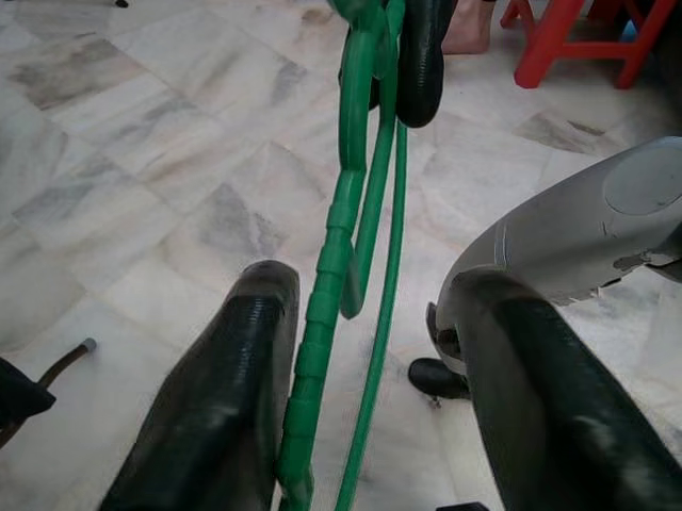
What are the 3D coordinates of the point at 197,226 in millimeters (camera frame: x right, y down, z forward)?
(-362, -70, 1064)

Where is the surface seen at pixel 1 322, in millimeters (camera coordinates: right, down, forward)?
(-770, 151, 968)

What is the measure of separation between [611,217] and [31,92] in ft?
5.192

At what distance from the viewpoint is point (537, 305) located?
0.074 m

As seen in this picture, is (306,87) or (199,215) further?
(306,87)

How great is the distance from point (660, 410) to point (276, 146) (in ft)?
3.493

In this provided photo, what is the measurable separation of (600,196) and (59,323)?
107.0 centimetres

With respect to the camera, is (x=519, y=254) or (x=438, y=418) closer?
(x=519, y=254)

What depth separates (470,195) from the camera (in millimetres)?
1110

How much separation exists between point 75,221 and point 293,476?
121.5cm

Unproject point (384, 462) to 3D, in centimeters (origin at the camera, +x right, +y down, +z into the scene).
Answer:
(7.1, 38.8, 80.9)

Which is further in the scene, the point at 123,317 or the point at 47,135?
the point at 47,135

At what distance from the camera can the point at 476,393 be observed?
3.42 inches

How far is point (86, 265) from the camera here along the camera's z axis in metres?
1.024

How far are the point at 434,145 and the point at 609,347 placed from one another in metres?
0.651

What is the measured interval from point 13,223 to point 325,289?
4.265ft

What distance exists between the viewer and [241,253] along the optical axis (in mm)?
1026

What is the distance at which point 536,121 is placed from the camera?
1280 millimetres

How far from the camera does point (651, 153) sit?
0.868 ft

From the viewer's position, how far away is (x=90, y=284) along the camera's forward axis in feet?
3.284

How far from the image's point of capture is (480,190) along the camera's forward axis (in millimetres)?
1124

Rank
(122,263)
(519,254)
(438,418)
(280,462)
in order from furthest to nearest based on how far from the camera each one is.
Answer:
(122,263), (438,418), (519,254), (280,462)

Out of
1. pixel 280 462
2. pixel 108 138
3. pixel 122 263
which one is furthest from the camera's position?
pixel 108 138
